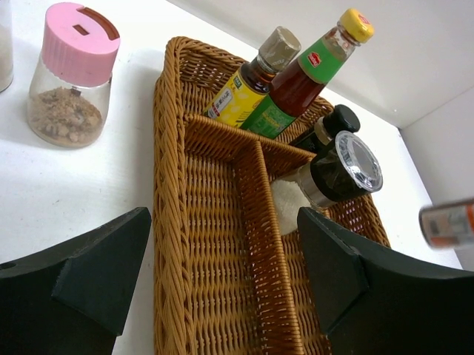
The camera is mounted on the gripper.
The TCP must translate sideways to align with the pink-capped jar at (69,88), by 4.4 in to the left.
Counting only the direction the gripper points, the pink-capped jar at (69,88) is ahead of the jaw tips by 4.0 in.
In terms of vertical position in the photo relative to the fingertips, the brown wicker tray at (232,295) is further down.
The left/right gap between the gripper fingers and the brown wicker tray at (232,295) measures 0.2 in to the right.
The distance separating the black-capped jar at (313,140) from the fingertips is 10.2 in.
